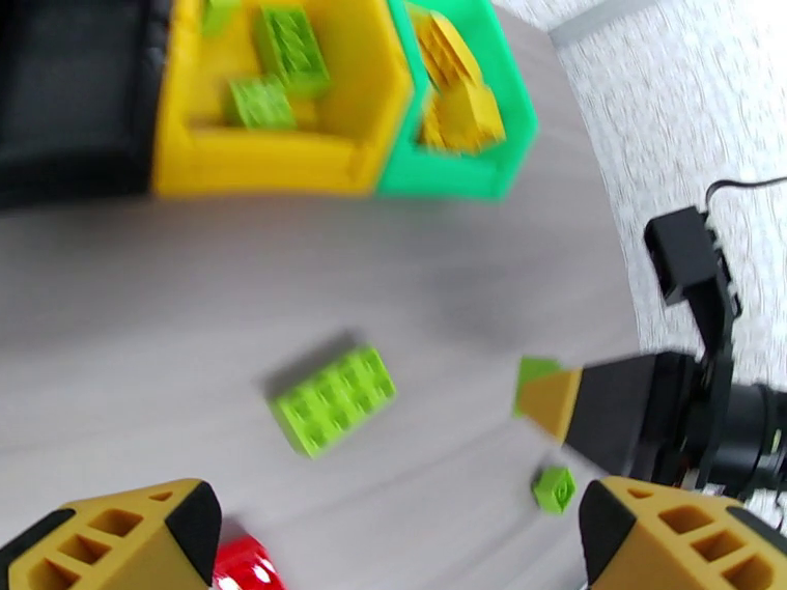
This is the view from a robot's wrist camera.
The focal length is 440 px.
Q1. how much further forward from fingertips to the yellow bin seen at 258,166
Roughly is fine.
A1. approx. 0.14m

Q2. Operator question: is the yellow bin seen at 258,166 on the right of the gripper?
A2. no

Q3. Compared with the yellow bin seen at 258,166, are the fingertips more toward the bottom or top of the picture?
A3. bottom

